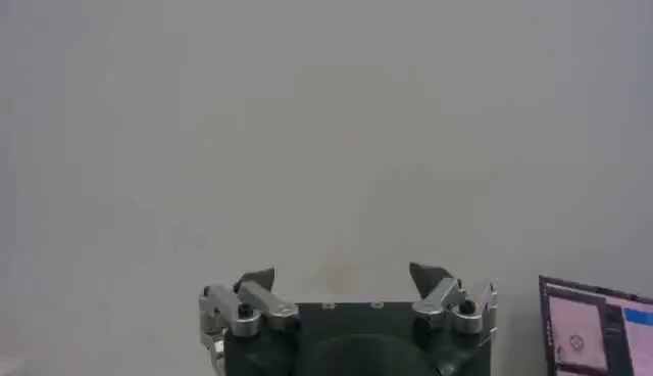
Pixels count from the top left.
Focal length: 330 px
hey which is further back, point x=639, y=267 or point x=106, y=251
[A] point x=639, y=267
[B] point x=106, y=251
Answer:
A
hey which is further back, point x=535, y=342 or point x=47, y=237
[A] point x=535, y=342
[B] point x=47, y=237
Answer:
A
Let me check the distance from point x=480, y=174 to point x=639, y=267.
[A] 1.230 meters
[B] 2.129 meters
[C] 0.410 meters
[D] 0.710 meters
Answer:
C
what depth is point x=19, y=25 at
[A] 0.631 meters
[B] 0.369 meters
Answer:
A
